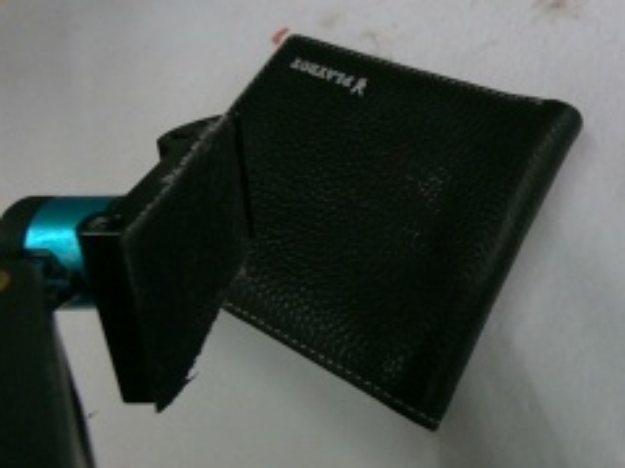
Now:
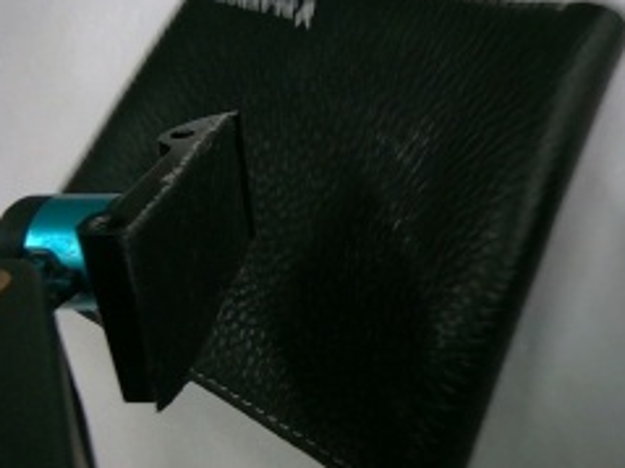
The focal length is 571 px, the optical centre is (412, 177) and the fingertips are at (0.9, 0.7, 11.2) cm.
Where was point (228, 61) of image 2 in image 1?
[300, 114]
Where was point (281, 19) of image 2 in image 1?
[341, 87]
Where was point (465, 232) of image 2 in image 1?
[463, 242]
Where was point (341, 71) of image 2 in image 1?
[383, 129]
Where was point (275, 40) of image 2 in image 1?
[337, 103]
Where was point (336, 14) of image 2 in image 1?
[382, 88]
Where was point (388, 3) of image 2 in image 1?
[420, 86]
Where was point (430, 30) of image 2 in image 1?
[448, 107]
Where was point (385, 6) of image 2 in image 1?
[418, 87]
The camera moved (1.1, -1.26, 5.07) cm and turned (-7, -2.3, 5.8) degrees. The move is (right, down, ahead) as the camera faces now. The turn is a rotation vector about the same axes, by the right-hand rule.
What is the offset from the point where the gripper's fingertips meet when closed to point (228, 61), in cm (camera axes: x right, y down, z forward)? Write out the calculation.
Match in image 1: (300, 114)
Lens distortion: small
Without the rotation = (300, 114) rotated by (7, 2.3, -5.8) degrees = (312, 54)
Parallax in x = 312 - 228 = 84 px
Pixels from centre = 312 - 412 = -100 px
Depth = (focal length × move right - pixels from centre × move ahead) / parallax = (571 × 1.1 - (-100) × 5.07) / 84 = (628.1 - (-507)) / 84 = 1135.1 / 84 = 13.5 cm
Right of the camera = (x - centre x) × depth / focal length = (228 - 412) × 13.5 / 571 = -4.4 cm
Down from the camera = (y - centre y) × depth / focal length = (61 - 177) × 13.5 / 571 = -2.7 cm
Offset = (right, down, depth) - fingertips = (-4.4, -2.7, 13.5) - (0.9, 0.7, 11.2) = (-5.3, -3.4, 2.3) cm
Would the fingertips close on that exact spot? no
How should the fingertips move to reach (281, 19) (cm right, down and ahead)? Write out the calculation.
Match in image 1: (341, 87)
Lens distortion: small
Without the rotation = (341, 87) rotated by (7, 2.3, -5.8) degrees = (350, 21)
Parallax in x = 350 - 281 = 69 px
Pixels from centre = 350 - 412 = -62 px
Depth = (focal length × move right - pixels from centre × move ahead) / parallax = (571 × 1.1 - (-62) × 5.07) / 69 = (628.1 - (-314.34)) / 69 = 942.44 / 69 = 13.7 cm
Right of the camera = (x - centre x) × depth / focal length = (281 - 412) × 13.7 / 571 = -3.1 cm
Down from the camera = (y - centre y) × depth / focal length = (19 - 177) × 13.7 / 571 = -3.8 cm
Offset = (right, down, depth) - fingertips = (-3.1, -3.8, 13.7) - (0.9, 0.7, 11.2) = (-4.0, -4.5, 2.5) cm
Would the fingertips close on that exact spot? no
